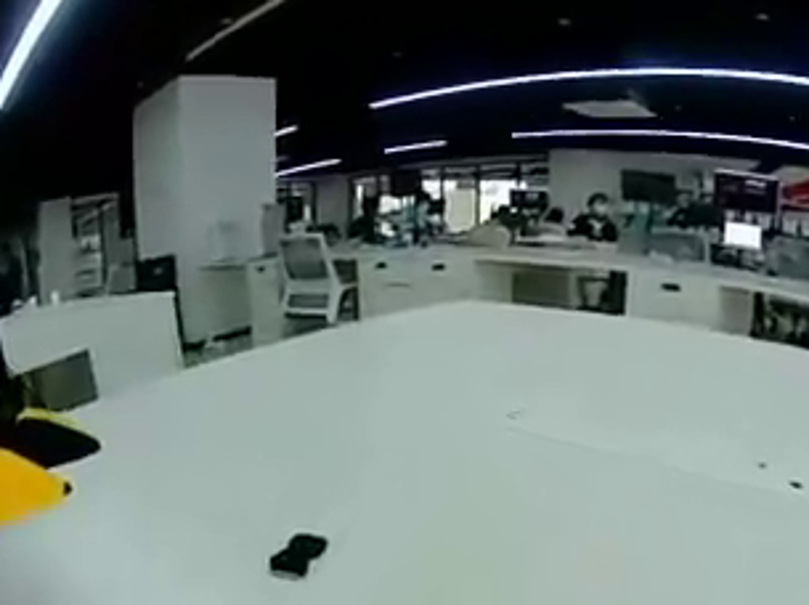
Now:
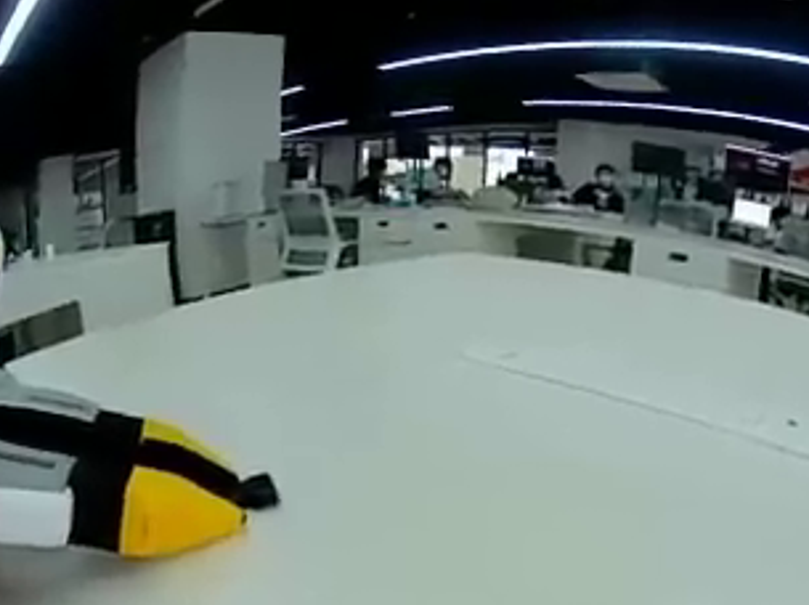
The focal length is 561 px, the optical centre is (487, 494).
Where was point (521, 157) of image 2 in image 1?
[513, 189]
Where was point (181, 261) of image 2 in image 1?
[184, 305]
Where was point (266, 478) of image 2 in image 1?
[311, 539]
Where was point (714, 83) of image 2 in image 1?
[699, 106]
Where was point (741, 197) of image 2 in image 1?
[731, 219]
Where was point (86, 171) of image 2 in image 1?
[83, 214]
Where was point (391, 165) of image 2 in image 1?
[385, 203]
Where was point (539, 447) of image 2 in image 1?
[539, 500]
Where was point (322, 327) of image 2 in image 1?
[335, 387]
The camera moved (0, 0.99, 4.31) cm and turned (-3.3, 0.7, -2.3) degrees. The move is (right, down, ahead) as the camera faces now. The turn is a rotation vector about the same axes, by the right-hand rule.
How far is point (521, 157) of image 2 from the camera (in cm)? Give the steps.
Match in image 1: (513, 189)
Lens distortion: too large to triangulate
Estimated depth ≈ 477.8 cm
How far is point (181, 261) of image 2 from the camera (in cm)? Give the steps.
Match in image 1: (184, 305)
Lens distortion: too large to triangulate
Estimated depth ≈ 379.1 cm
